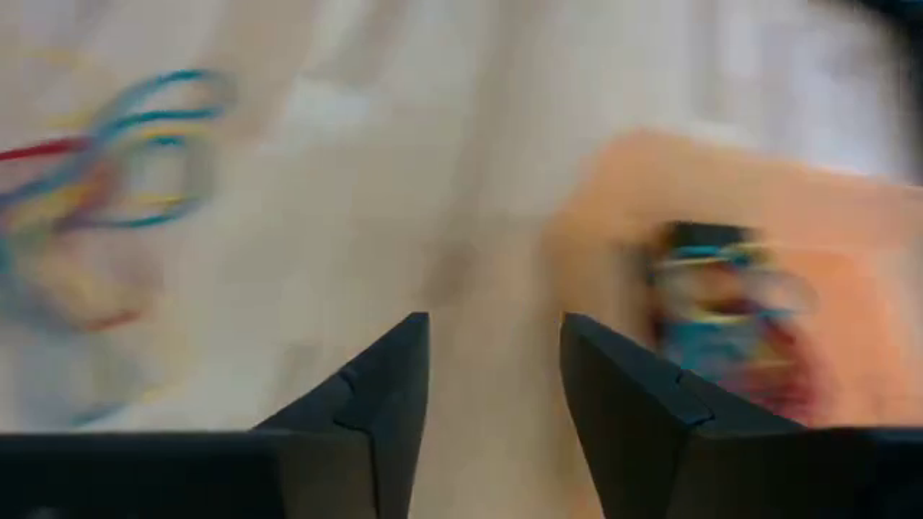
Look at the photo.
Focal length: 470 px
left/right shift for the orange translucent bin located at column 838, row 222 ... 20.4 centimeters to the right
remaining fingertip advance to the orange translucent bin ... 15.9 centimeters
